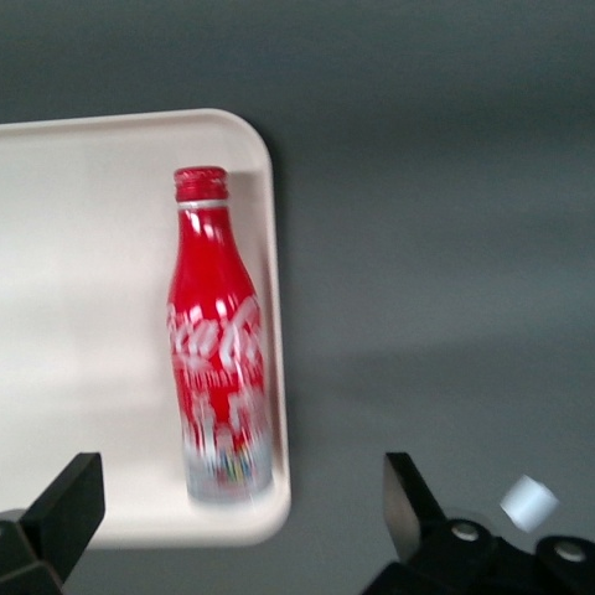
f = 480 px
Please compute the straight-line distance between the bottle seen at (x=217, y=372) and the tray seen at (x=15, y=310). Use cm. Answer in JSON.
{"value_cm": 14.6}
